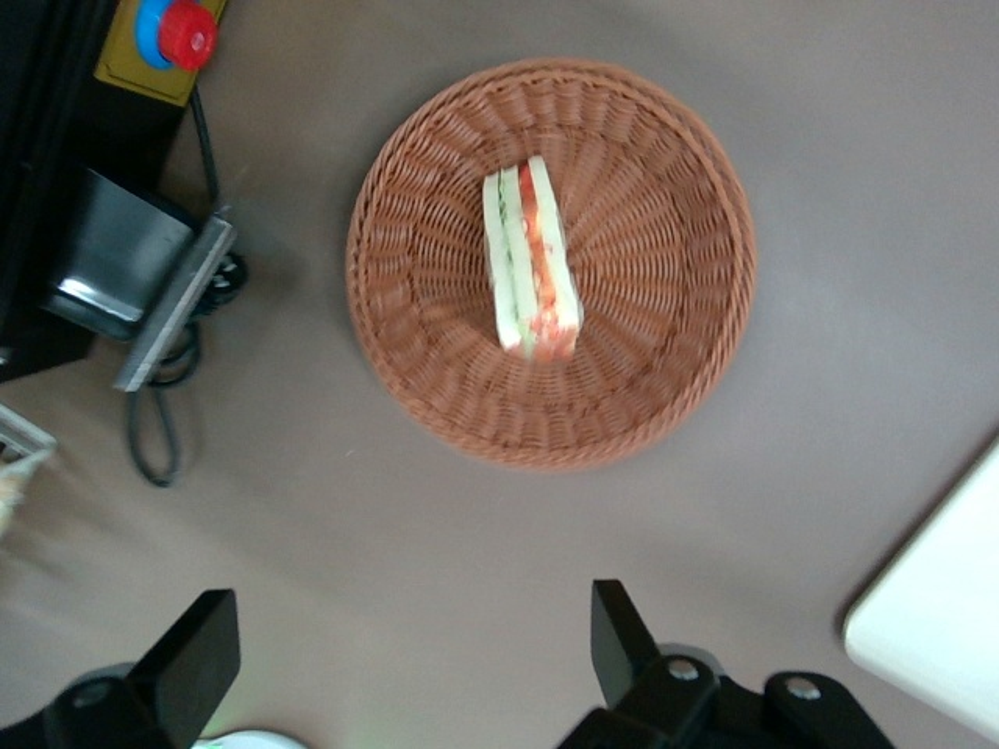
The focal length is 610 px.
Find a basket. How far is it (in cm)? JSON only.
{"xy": [411, 369], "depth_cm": 47.8}
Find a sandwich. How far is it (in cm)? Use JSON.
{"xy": [531, 258], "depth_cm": 39.5}
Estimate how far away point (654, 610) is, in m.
0.56
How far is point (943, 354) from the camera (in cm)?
48.7
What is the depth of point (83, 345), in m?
0.51
